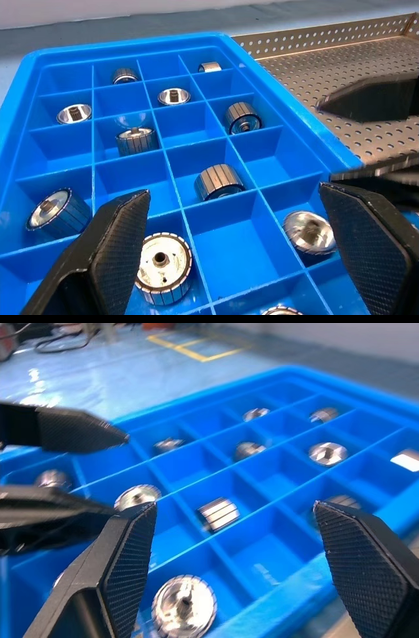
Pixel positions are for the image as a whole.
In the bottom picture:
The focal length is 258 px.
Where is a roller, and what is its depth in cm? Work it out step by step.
Pixel: (185, 606)
Edges: (152, 606), (217, 606)
Size in the image = 217 - 152 = 65 px
Real size ~ 3.6 cm
Distance = focal length * real size / size in the image = 258 * 3.6 / 65 = 14.3 cm
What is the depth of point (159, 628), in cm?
13.6
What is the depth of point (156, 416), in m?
0.26
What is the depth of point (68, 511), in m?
0.10
